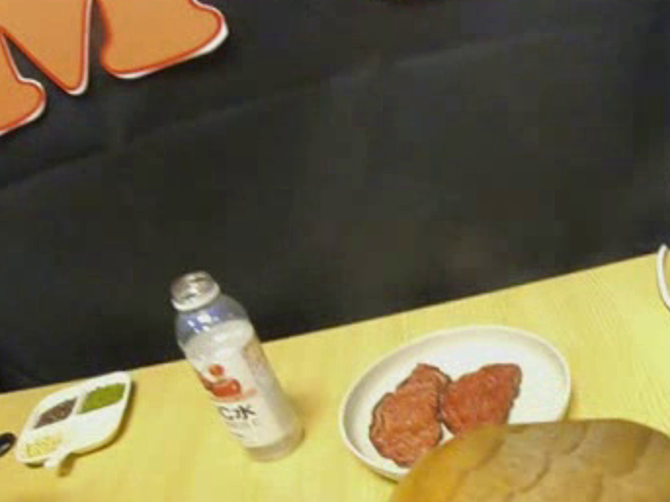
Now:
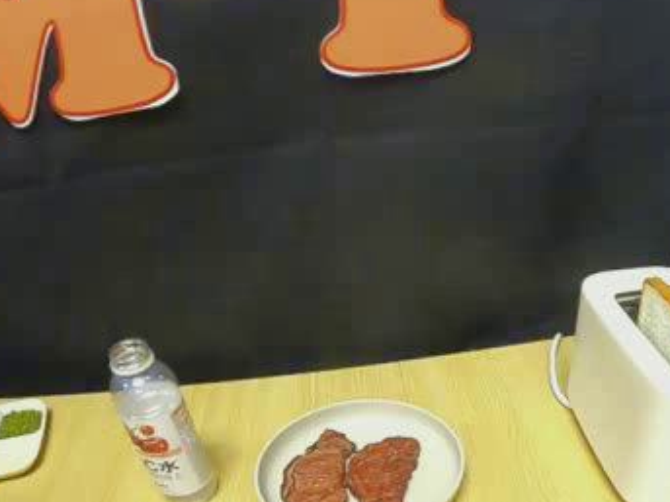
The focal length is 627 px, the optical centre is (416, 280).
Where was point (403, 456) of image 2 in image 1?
[502, 382]
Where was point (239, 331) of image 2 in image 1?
[320, 277]
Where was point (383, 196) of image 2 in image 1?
[455, 116]
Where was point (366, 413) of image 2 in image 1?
[460, 342]
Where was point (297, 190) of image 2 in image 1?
[364, 120]
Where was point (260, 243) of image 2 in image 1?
[334, 180]
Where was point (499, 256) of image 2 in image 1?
[583, 170]
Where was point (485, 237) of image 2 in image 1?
[571, 150]
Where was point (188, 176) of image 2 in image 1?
[250, 120]
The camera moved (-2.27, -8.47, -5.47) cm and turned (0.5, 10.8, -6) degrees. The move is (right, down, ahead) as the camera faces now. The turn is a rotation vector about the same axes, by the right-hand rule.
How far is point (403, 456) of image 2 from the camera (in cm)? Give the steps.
Match in image 1: (502, 382)
Lens distortion: too large to triangulate
Depth by eye ~ 59.1 cm
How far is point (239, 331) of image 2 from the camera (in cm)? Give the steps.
Match in image 1: (320, 277)
Lens distortion: too large to triangulate
Depth by eye ~ 76.1 cm
